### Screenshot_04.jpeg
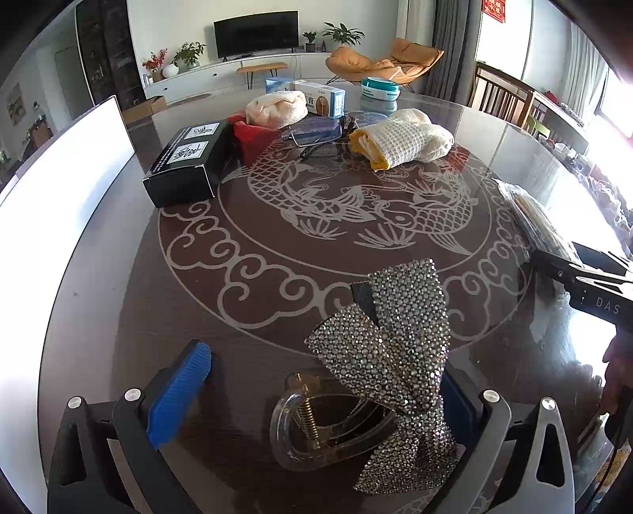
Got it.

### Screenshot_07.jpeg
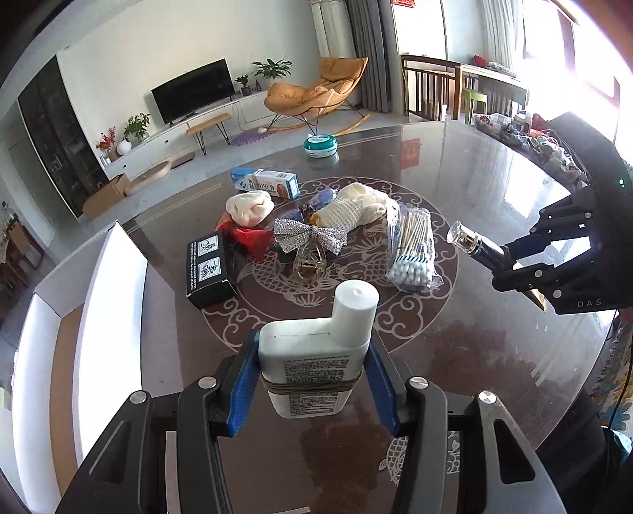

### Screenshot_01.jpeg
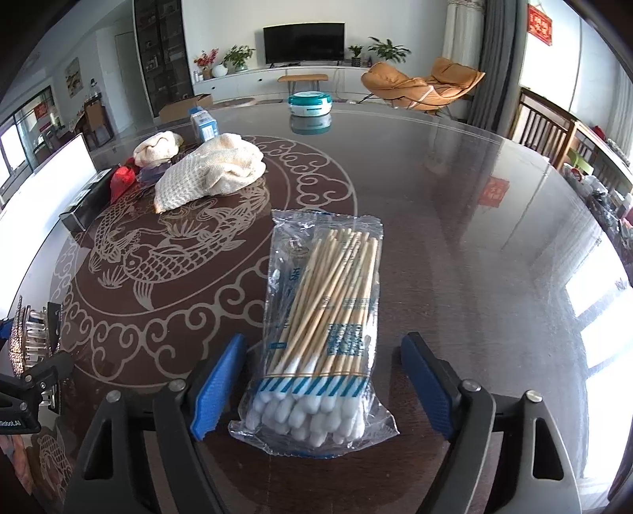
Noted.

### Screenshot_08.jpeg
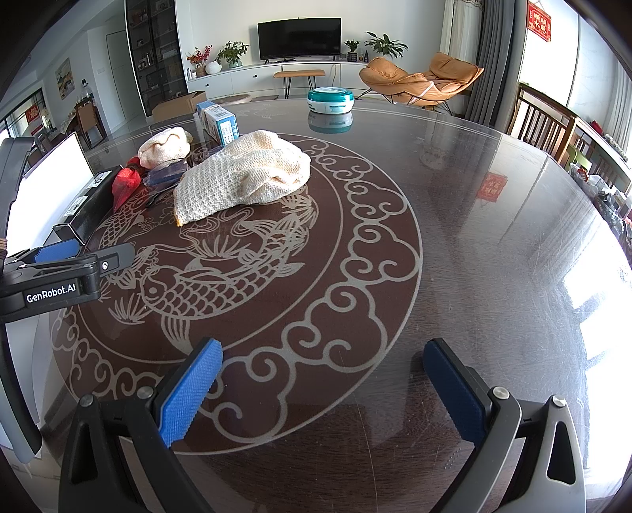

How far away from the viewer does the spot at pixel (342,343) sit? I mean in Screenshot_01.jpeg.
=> 8.8 cm
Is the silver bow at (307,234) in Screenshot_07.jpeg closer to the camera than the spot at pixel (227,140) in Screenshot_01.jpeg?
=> no
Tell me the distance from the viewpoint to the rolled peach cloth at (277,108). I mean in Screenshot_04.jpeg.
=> 21.9 cm
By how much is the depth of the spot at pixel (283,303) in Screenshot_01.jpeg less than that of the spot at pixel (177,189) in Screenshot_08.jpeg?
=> 6.1 cm
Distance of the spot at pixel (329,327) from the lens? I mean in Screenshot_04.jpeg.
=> 8.0 cm
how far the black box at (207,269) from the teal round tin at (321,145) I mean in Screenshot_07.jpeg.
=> 37.2 cm
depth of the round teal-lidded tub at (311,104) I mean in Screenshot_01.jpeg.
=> 33.9 cm
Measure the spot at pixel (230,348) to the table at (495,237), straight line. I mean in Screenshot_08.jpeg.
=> 21.5 cm
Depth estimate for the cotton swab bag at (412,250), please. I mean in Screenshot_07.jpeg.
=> 26.2 cm
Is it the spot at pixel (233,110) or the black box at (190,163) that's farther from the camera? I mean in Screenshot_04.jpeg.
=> the spot at pixel (233,110)
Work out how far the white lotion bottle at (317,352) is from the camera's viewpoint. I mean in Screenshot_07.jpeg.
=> 9.6 cm
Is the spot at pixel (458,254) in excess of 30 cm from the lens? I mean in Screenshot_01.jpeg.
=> no
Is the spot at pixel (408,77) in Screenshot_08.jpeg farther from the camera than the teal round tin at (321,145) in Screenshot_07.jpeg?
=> yes
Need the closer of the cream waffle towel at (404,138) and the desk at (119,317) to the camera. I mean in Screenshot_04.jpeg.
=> the desk
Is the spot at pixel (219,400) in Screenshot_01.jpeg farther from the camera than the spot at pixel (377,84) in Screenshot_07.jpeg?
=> no
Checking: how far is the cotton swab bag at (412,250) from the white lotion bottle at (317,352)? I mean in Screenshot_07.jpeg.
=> 21.0 cm
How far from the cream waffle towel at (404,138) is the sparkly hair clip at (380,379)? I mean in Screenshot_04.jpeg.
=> 20.3 cm
